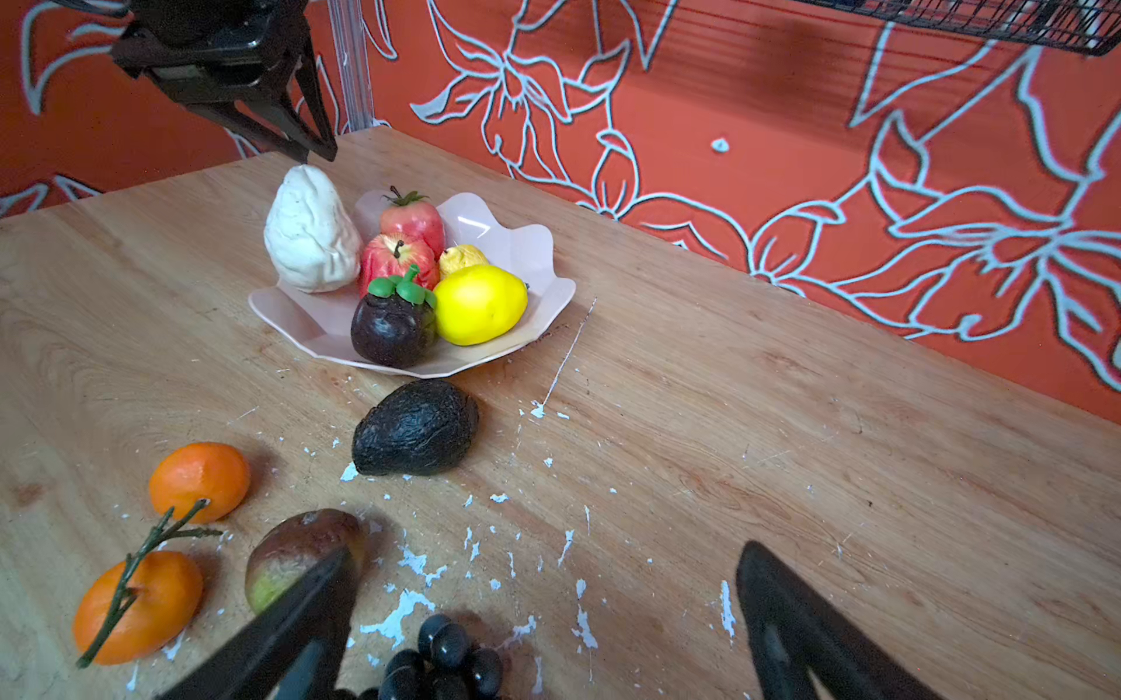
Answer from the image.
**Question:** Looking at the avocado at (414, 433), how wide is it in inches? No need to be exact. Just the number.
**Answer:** 3

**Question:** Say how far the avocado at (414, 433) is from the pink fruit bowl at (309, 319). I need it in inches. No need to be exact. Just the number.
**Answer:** 6

